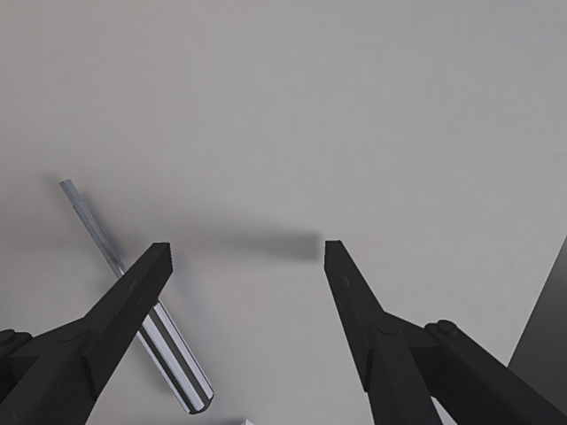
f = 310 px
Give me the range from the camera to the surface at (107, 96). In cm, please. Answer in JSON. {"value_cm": 12.3}
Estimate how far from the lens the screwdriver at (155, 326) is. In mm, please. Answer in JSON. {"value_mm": 137}
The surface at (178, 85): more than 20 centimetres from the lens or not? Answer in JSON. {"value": false}
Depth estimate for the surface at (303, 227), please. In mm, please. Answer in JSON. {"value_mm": 138}
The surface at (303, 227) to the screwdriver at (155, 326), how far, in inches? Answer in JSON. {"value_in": 3.0}
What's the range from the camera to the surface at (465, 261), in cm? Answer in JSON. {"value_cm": 14.3}
